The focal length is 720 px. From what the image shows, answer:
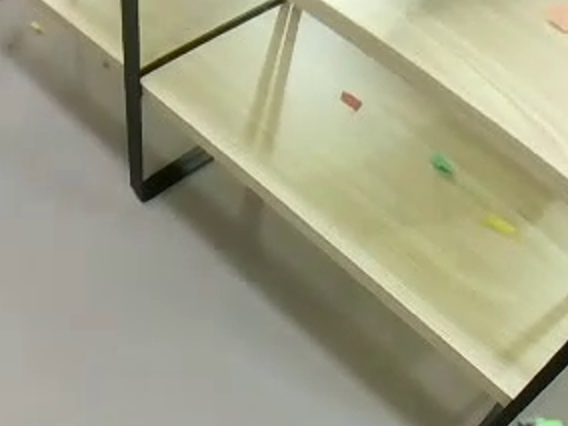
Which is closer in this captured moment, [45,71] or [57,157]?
[57,157]

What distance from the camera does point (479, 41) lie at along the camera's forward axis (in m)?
0.39

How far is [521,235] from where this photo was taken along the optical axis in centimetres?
53.8

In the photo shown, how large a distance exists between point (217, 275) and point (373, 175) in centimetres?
19.8

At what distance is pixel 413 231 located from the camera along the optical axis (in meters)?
0.53

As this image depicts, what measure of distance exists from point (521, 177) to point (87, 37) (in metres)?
0.39

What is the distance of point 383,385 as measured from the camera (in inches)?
24.59

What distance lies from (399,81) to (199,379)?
313mm

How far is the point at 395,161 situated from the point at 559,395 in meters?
0.28

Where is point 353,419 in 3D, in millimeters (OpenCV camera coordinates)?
(60, 176, 602)

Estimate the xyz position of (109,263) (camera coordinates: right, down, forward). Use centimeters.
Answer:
(-16.5, 4.6, 66.8)

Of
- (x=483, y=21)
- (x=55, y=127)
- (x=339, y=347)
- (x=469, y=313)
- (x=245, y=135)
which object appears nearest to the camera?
(x=483, y=21)

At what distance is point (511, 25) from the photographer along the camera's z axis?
40.5 cm

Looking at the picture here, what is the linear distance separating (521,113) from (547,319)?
0.643 ft

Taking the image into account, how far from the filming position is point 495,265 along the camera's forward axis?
0.52 m

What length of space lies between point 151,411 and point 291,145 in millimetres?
249

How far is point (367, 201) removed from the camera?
1.776 feet

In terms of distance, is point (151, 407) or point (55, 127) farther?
point (55, 127)

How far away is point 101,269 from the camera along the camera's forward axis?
663mm

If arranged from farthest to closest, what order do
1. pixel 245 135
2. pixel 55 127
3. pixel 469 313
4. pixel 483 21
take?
pixel 55 127, pixel 245 135, pixel 469 313, pixel 483 21

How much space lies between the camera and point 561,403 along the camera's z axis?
2.073ft

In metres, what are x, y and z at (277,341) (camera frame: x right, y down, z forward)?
(-0.006, 0.114, 0.640)

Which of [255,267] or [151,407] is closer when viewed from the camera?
[151,407]
